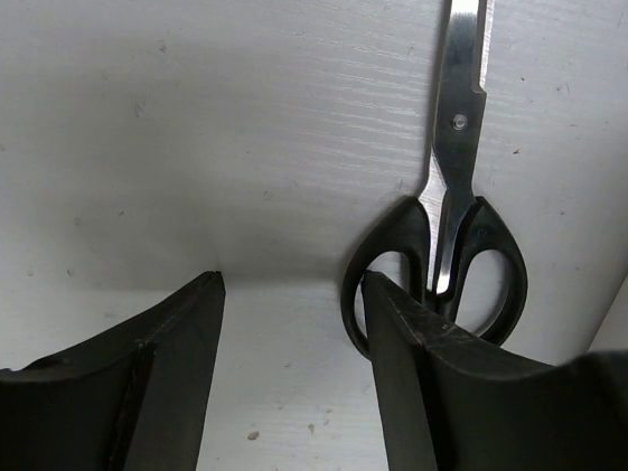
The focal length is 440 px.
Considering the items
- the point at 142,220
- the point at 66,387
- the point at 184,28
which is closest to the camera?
the point at 66,387

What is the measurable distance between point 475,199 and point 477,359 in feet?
0.249

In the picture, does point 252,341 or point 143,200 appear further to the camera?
point 252,341

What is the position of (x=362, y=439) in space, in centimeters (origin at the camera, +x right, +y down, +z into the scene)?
(2.0, 8.5, 18.4)

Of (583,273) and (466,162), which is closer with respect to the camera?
(466,162)

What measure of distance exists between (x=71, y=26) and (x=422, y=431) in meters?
0.127

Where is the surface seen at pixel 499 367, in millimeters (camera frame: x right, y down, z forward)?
(29, 21, 68)

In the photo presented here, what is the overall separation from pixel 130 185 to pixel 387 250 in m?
0.083

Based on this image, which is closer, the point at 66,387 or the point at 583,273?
the point at 66,387

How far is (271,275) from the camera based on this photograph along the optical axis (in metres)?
0.149

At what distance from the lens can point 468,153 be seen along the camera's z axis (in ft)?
0.431

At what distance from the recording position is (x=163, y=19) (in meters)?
0.114

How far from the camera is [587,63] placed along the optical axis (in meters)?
0.125

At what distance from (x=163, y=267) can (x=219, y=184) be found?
0.117 feet

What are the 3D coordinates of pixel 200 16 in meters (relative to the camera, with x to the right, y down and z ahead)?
(-0.030, -0.058, 0.114)

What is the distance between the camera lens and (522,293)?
0.500ft

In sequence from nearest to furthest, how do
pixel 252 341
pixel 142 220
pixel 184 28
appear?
pixel 184 28 → pixel 142 220 → pixel 252 341

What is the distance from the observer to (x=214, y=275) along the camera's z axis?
0.446ft

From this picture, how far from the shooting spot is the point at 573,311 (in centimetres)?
16.2

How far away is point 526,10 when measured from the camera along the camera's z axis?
118 millimetres

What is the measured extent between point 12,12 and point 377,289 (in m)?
0.122

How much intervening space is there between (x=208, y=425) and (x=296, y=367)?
0.046 meters

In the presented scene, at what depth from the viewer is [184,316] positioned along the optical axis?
10.2 centimetres
